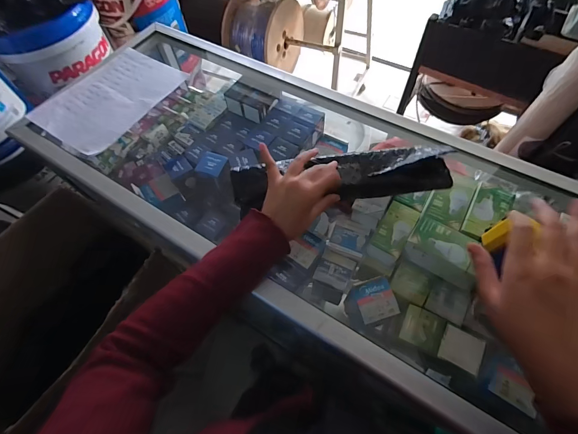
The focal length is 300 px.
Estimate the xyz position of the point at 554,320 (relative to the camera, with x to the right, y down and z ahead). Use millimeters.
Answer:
(204, 79, 228)

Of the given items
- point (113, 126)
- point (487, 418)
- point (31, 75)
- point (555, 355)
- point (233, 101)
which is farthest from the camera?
point (31, 75)

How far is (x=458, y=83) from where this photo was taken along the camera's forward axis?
148.4cm

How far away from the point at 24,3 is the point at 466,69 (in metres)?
1.637

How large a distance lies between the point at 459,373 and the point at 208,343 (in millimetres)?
1202

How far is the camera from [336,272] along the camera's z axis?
1.752 ft

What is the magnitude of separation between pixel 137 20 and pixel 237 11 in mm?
536

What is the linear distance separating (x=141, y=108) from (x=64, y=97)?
15.7 centimetres

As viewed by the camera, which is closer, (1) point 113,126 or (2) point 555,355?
(2) point 555,355

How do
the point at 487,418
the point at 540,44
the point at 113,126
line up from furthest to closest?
the point at 540,44
the point at 113,126
the point at 487,418

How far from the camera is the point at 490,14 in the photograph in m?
1.166

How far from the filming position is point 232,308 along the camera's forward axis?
38.3cm

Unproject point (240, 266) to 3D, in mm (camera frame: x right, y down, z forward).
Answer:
(-60, 62, 370)

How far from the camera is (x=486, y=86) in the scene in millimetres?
1416

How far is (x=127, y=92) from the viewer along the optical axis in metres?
0.592

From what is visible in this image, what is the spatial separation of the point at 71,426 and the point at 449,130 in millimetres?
2263

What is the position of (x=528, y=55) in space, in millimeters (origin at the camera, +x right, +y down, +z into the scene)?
(1001, -675, 1227)

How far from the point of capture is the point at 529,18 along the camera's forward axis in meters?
1.271

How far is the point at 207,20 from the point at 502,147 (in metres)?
1.552

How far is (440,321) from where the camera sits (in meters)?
0.481

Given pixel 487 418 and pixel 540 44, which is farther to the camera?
pixel 540 44

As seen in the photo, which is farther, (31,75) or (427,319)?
(31,75)

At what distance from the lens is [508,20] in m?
1.194
